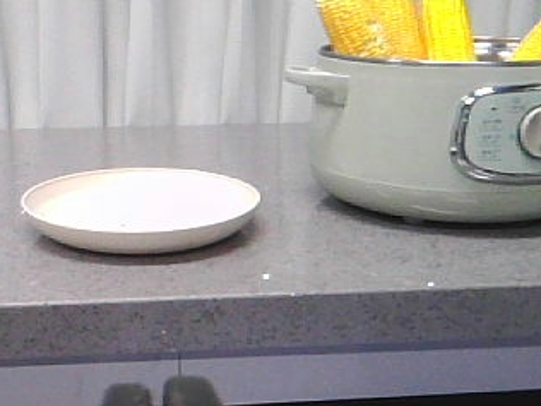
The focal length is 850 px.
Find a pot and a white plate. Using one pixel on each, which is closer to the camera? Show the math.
Pot: pixel (493, 139), depth ≈ 62.8 cm
White plate: pixel (141, 209), depth ≈ 72.4 cm
Compare the depths: 62.8 < 72.4
Answer: pot
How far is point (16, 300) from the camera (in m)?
0.55
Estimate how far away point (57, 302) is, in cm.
54.7
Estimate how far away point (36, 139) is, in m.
1.07
